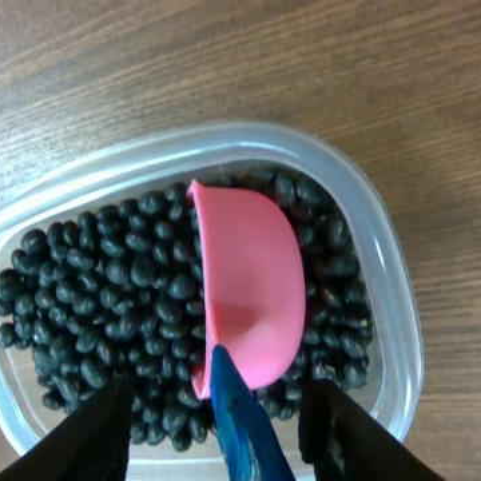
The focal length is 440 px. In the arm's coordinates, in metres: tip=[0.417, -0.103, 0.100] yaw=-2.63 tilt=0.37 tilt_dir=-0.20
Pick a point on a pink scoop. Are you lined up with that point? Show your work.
Pink scoop: at (254, 289)
Spot straight below the gripper: (256, 336)
Offset right in the image ≈ -0.001 m
Offset up in the image ≈ 0.012 m
Image right, in the arm's axes = (cos(yaw), sin(yaw)) = (cos(-2.63), sin(-2.63)) = (-0.872, -0.490)
Image up, in the arm's axes = (-sin(yaw), cos(yaw)) = (0.490, -0.872)
Move = offset right · image right + offset up · image up = -0.001 · (-0.872, -0.490) + 0.012 · (0.490, -0.872) = (0.007, -0.010) m
Target = tip + move = (0.417, -0.103) + (0.007, -0.010) = (0.424, -0.113) m
Distance to move = √(0.007² + (-0.010)²) = 0.012 m
Lined up (within 0.02 m)? 0.012 < 0.02, so yes
